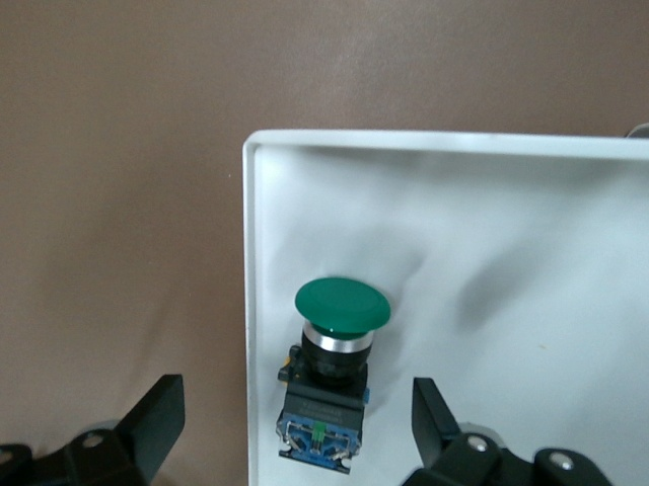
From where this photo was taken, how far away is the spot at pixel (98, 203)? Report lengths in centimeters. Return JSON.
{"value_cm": 26.5}
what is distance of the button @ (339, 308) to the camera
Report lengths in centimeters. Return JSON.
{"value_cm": 19.3}
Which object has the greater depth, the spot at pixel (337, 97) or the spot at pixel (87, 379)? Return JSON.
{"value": "spot at pixel (87, 379)"}
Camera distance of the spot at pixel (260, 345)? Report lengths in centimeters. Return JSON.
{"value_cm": 26.9}
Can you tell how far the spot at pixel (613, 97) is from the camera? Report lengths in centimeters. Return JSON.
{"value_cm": 21.0}
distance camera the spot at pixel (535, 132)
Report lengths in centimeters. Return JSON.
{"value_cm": 21.9}
